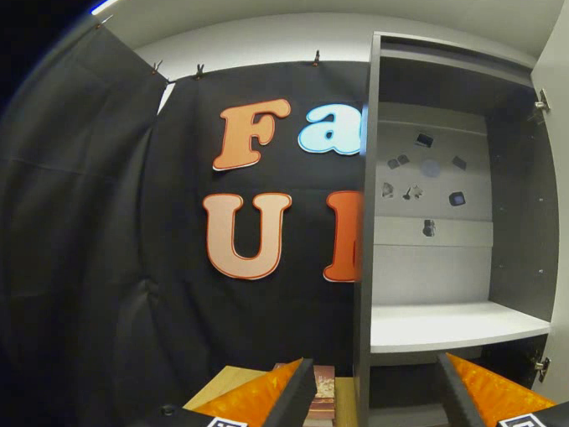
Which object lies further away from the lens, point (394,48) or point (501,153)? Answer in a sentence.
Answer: Out of point (394,48) and point (501,153), the one further from the camera is point (501,153).
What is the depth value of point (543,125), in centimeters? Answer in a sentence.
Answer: Along the camera's viewing axis, point (543,125) is 31.9 cm out.
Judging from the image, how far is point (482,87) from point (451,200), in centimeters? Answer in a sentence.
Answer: The 3D distance between point (482,87) and point (451,200) comes to 34.6 cm.
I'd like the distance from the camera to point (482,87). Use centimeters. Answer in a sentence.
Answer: The depth of point (482,87) is 42.8 cm.
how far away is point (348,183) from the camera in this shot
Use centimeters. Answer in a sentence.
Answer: From the lens, point (348,183) is about 82.2 cm away.
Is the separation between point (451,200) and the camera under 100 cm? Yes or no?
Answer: yes
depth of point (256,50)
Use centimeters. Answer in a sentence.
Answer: In camera coordinates, point (256,50) has a depth of 103.6 cm.
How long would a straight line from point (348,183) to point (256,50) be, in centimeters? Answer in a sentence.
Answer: From point (348,183) to point (256,50) it is 86.5 cm.
